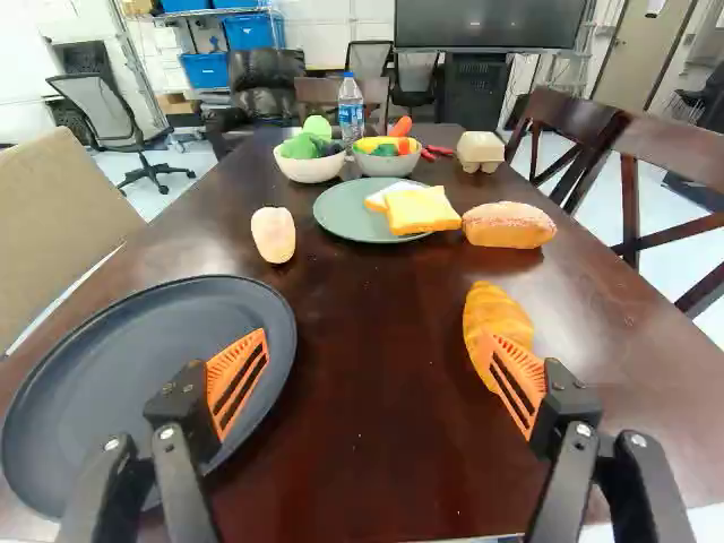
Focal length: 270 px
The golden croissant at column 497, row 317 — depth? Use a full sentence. Relative to the camera, the golden croissant at column 497, row 317 sits at a depth of 26.0 cm.
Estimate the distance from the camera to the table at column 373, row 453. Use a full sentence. Seen from the camera, the table at column 373, row 453 lies at a depth of 21.0 cm.
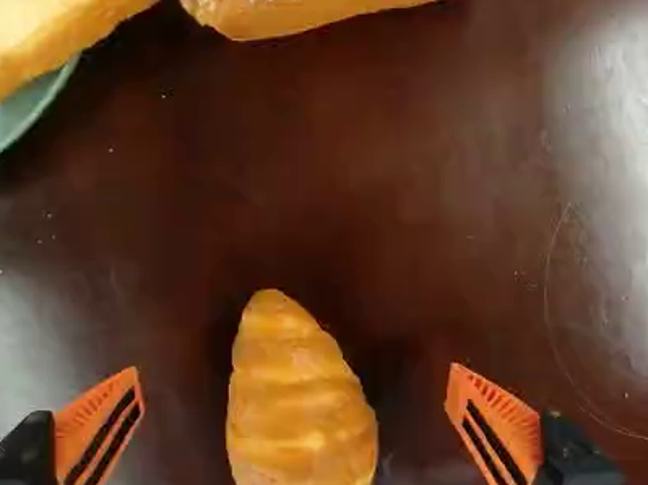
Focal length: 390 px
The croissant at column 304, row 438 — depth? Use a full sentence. Relative to the camera, the croissant at column 304, row 438 sits at a depth of 14.6 cm.
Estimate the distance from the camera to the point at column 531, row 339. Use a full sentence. Seen from the camera, the point at column 531, row 339 lies at a depth of 18.8 cm.
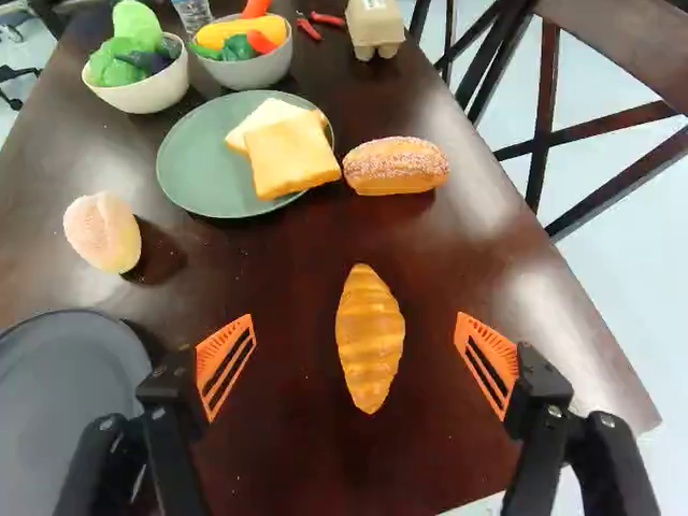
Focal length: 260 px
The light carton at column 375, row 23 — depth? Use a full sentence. Relative to the camera, the light carton at column 375, row 23 sits at a depth of 44.2 cm.
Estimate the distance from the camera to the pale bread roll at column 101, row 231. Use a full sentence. Seen from the camera, the pale bread roll at column 101, row 231 lies at a depth of 27.3 cm.
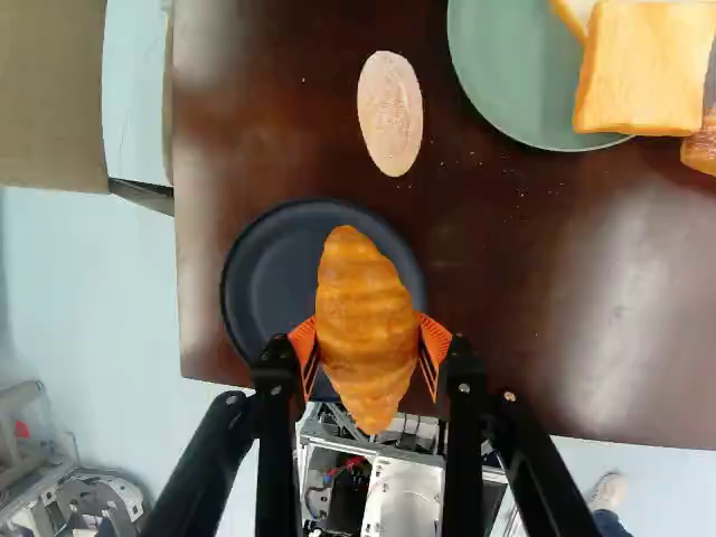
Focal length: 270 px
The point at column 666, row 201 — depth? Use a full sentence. Relative to the camera, the point at column 666, row 201 sits at a depth of 28.2 cm.
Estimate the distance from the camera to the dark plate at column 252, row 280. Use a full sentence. Seen from the camera, the dark plate at column 252, row 280 lies at a depth of 33.8 cm.
